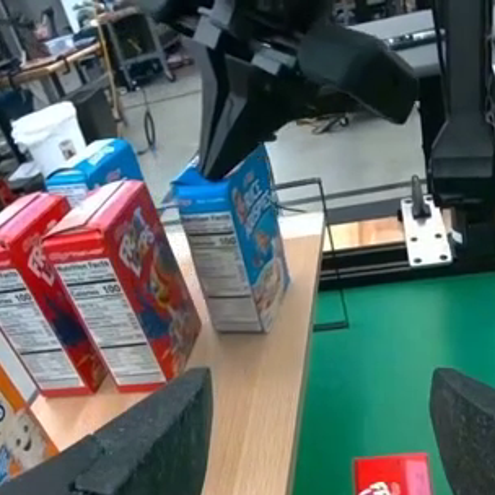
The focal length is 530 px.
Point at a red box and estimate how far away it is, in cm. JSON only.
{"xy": [18, 287], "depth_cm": 31.8}
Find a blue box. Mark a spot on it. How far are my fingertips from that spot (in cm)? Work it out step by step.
Where the fingertips would meet: pixel (323, 390), depth ≈ 11.0 cm
Blue box: pixel (105, 163), depth ≈ 40.8 cm
Ahead = object depth - fingertip depth = 40.8 - 11.0 = 29.8 cm
Right of the fingertips ≈ -14.2 cm
Down from the fingertips ≈ -12.3 cm
Distance = √(ahead² + right² + down²) = √(29.8² + (-14.2)² + (-12.3)²) = 35.2 cm
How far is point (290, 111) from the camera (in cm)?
31.2
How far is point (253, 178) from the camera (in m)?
0.36
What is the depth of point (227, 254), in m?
0.35
